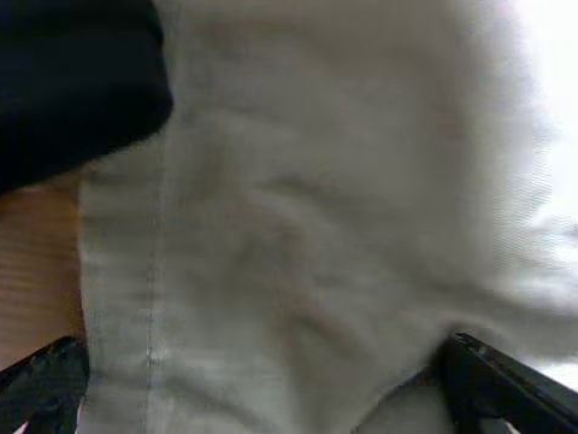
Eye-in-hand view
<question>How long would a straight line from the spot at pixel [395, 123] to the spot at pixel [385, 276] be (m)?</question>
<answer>0.040 meters</answer>
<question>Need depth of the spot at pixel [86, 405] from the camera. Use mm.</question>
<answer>99 millimeters</answer>
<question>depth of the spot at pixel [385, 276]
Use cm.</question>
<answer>10.4 centimeters</answer>
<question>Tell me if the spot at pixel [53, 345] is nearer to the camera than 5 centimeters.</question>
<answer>no</answer>
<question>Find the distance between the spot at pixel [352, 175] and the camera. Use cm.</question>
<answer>10.1 centimeters</answer>
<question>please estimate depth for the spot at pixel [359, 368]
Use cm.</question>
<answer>10.2 centimeters</answer>
